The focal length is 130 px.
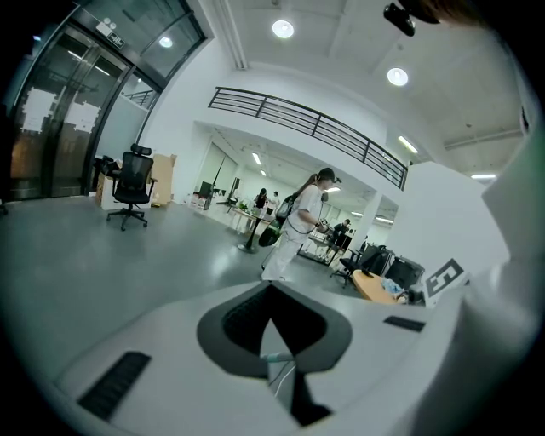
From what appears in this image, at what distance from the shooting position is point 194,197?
3821 mm

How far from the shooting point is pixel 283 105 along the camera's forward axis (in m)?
2.430

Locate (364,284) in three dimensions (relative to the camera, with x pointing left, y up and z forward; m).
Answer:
(-0.690, -0.499, 0.771)

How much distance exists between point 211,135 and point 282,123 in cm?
244.4

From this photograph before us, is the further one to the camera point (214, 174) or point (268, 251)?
point (214, 174)

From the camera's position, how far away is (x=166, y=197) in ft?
8.085

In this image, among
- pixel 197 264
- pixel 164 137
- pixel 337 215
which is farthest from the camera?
pixel 337 215

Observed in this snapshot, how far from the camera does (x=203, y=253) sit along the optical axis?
1.594 metres

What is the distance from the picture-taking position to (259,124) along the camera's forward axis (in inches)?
99.35

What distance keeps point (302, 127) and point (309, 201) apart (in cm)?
237.2

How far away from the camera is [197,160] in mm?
3405

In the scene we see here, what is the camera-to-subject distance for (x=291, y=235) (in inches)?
51.40

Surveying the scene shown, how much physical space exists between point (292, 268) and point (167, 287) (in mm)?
1931

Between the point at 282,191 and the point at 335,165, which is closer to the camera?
the point at 335,165

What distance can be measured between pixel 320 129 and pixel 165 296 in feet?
12.252

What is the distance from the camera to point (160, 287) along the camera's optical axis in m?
0.797

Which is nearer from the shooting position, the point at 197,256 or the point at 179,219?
the point at 197,256

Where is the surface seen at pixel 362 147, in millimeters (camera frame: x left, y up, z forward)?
(-2173, 1695, 2495)

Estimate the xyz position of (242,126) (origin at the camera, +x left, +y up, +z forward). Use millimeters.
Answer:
(684, 2108, 2551)

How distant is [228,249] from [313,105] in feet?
11.785

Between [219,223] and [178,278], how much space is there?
2.239 meters

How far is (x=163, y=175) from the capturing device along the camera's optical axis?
229.8 centimetres

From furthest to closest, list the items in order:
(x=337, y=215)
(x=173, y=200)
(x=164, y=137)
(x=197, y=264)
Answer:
(x=337, y=215)
(x=173, y=200)
(x=164, y=137)
(x=197, y=264)
